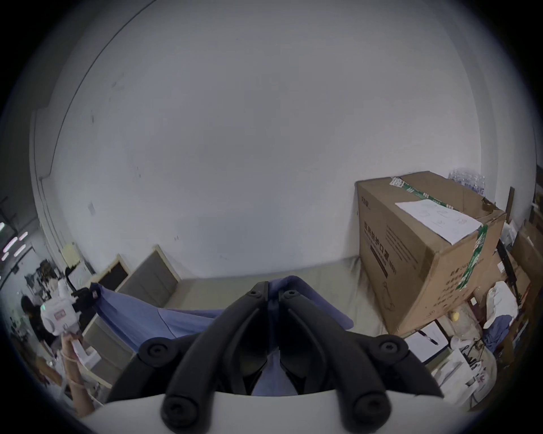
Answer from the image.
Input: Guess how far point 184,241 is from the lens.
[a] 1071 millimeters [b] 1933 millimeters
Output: [a] 1071 millimeters
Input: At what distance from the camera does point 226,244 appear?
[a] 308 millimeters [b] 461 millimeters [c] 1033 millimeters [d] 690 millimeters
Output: [c] 1033 millimeters
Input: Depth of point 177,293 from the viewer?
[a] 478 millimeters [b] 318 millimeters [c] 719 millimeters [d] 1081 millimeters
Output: [d] 1081 millimeters
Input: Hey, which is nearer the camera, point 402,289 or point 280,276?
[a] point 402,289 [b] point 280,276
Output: [a] point 402,289
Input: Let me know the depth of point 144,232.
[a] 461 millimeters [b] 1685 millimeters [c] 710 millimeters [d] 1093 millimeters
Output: [d] 1093 millimeters
